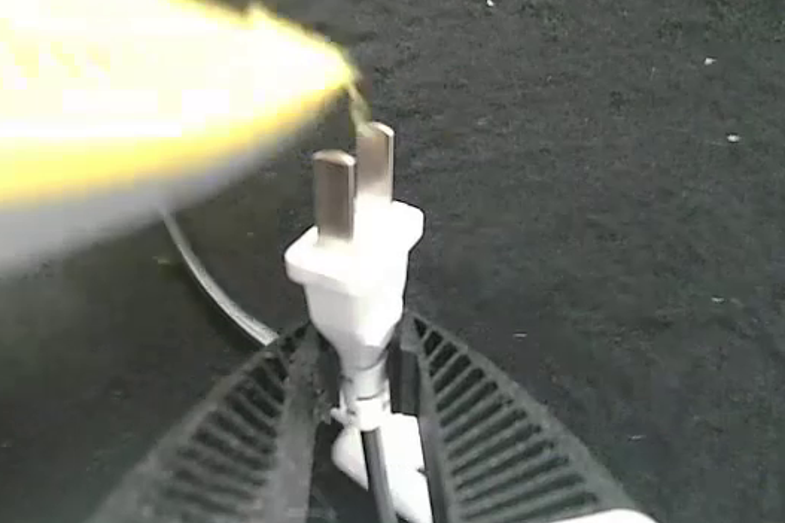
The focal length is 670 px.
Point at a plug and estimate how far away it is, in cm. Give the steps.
Pixel: (349, 260)
Endpoints: (286, 261), (404, 282)
Apparent size = √((404 − 286)² + (282 − 261)²) = 120 px
Actual size ≈ 2.0 cm
Depth = focal length × actual size / apparent size = 670 × 2.0 / 120 = 11.2 cm
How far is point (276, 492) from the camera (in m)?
0.087
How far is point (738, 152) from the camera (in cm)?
18.1
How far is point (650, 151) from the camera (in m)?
0.178
